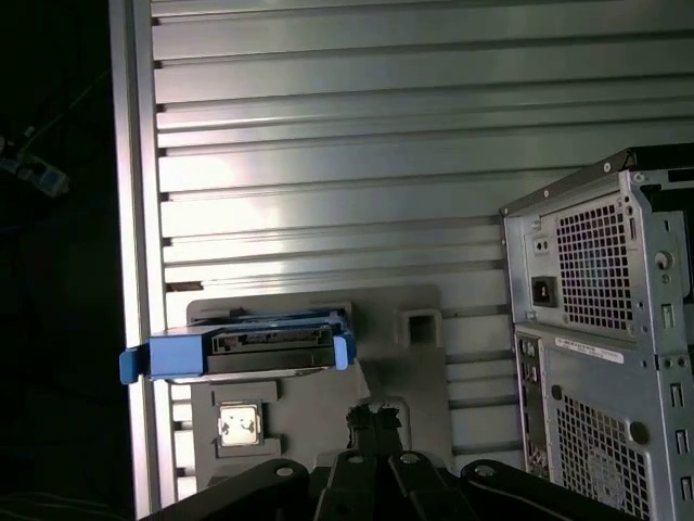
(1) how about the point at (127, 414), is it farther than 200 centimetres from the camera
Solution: No
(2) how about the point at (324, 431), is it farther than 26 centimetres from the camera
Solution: Yes
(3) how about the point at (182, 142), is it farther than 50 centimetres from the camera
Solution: No
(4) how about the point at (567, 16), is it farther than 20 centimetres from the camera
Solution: Yes
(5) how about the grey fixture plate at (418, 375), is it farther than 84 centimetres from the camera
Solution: No
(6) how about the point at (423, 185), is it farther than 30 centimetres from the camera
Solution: Yes
